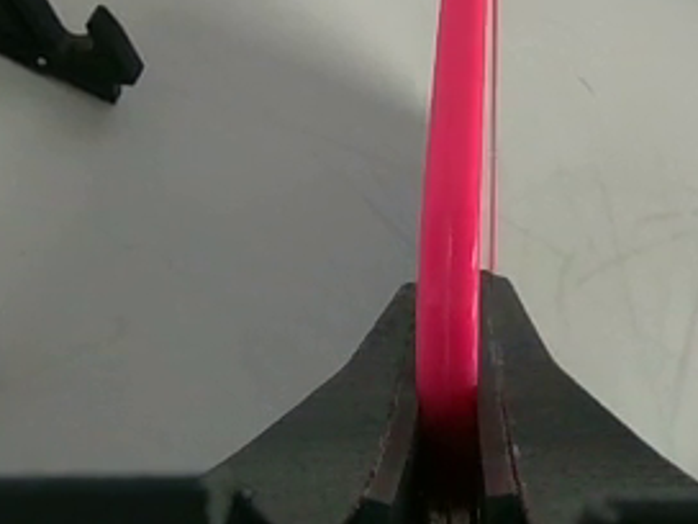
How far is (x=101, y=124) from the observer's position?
1.340 feet

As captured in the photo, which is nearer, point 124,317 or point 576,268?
point 124,317

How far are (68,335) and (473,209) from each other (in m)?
0.26

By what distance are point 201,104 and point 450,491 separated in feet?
1.17

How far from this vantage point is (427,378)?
0.348 ft

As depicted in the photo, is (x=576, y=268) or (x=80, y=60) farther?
(x=576, y=268)

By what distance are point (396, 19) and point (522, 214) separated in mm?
136

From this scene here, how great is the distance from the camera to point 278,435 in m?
0.09

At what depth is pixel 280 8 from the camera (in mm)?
509

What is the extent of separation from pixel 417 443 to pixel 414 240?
1.190ft

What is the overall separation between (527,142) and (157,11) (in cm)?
21.4

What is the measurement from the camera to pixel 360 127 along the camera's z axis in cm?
48.9

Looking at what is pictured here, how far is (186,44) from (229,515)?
43.7cm

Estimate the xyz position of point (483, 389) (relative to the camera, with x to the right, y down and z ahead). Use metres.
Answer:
(0.014, 0.013, 0.102)

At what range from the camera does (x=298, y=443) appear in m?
0.09

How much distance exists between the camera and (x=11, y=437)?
321mm

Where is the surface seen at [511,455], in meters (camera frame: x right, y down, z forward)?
(0.014, 0.016, 0.084)

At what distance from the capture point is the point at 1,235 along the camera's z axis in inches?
14.13

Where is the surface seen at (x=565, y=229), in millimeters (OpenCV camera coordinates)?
(116, -17, 528)

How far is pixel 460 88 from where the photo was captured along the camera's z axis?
4.74 inches
